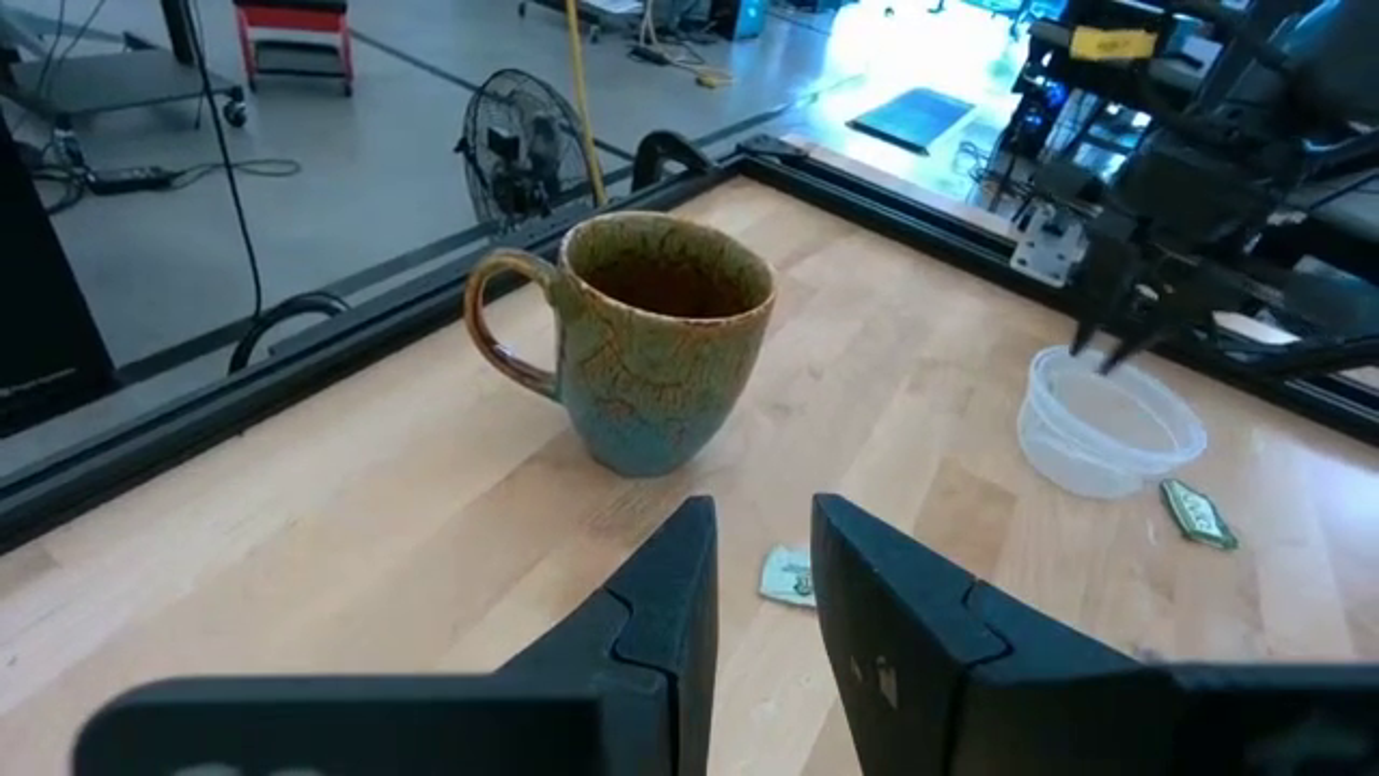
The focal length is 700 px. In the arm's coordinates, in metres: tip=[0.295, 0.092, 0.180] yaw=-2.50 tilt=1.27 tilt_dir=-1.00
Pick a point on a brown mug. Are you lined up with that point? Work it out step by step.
Brown mug: at (658, 333)
Spot straight below the gripper: below the image
Gap right in the image ~ -0.008 m
Gap up in the image ~ 0.177 m
Image right, in the arm's axes = (cos(yaw), sin(yaw)) = (cos(-2.50), sin(-2.50)) = (-0.801, -0.598)
Image up, in the arm's axes = (-sin(yaw), cos(yaw)) = (0.598, -0.801)
Move = gap right * image right + gap up * image up = -0.008 * (-0.801, -0.598) + 0.177 * (0.598, -0.801) = (0.112, -0.137) m
Target = tip + move = (0.295, 0.092) + (0.112, -0.137) = (0.407, -0.045) m
Distance to move = sqrt(0.112**2 + (-0.137)**2) = 0.177 m
Lined up (within 0.02 m)? 0.177 >= 0.02, so no
